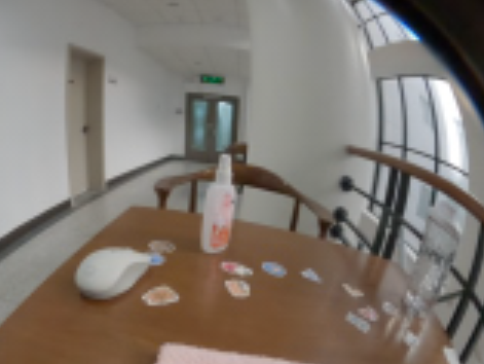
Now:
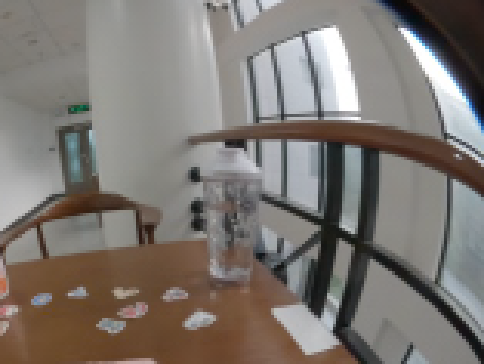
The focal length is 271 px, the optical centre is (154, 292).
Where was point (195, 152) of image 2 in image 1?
[350, 163]
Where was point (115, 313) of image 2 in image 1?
[356, 310]
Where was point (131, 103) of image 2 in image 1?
[298, 93]
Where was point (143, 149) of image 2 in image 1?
[303, 141]
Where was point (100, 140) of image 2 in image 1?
[258, 117]
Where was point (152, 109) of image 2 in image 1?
[318, 107]
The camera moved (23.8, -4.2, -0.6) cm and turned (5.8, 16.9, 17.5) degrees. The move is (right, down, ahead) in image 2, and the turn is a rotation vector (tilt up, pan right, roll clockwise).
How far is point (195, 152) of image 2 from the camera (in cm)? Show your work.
Same point in image 1: (350, 163)
Lens distortion: too large to triangulate
Depth by eye ~ 131.4 cm
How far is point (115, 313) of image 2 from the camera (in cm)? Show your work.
Same point in image 1: (356, 310)
Lens distortion: too large to triangulate
Depth by eye ~ 37.4 cm
